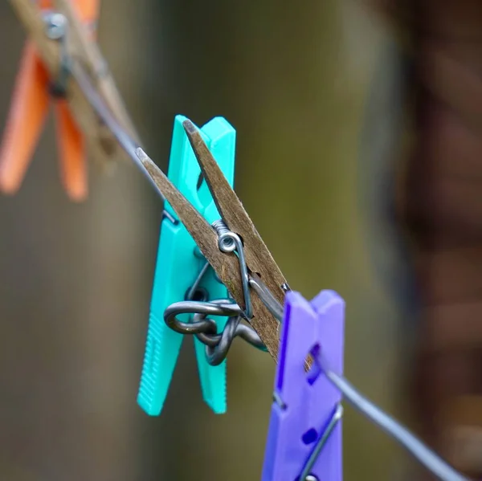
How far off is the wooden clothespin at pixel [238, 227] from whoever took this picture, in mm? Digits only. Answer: 191
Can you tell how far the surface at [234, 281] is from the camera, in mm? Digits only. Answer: 191
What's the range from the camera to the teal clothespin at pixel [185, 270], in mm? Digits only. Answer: 220
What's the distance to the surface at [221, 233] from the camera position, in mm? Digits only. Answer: 191
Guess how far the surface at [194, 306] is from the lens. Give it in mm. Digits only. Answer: 204
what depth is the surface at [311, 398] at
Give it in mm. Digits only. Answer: 173
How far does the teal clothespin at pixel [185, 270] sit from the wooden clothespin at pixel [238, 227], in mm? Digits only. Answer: 34
